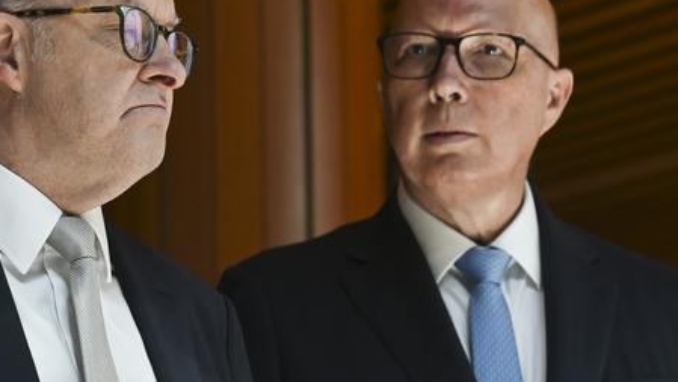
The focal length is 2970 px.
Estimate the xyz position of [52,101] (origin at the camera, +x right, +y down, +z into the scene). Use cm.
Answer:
(-35, -11, 364)

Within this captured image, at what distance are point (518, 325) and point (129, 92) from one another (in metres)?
0.97

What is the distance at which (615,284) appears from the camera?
15.0 feet

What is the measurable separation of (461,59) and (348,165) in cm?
237

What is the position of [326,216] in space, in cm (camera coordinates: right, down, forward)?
(-3, 6, 672)

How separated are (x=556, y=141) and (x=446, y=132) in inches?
184

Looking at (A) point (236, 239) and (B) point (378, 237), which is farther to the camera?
(A) point (236, 239)

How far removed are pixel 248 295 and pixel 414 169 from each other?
1.03 ft

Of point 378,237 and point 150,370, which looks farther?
point 378,237

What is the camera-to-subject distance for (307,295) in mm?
4485

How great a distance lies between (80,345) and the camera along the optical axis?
3444 millimetres

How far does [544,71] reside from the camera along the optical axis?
467 centimetres

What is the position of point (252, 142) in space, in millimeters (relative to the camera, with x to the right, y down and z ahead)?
(-193, -108, 6654)

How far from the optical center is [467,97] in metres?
4.49

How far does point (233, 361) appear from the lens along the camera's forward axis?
3.96m

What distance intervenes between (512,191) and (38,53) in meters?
1.09

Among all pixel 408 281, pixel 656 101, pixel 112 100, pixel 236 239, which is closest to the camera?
pixel 112 100

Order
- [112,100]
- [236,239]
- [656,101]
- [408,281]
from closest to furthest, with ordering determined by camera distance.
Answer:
[112,100] → [408,281] → [236,239] → [656,101]

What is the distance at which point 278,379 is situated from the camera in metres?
4.34

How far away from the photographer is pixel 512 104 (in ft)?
14.9

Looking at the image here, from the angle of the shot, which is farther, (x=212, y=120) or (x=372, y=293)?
(x=212, y=120)

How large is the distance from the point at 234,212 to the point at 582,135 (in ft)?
8.82

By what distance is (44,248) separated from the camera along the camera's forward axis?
11.8ft
